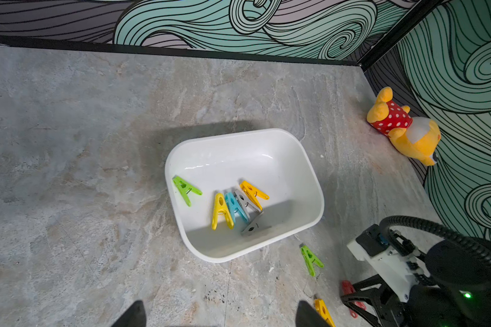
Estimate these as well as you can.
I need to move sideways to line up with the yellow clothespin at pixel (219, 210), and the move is 0.002 meters left.
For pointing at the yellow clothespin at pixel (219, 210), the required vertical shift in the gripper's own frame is down.
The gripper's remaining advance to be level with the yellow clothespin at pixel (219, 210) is 0.223 meters.
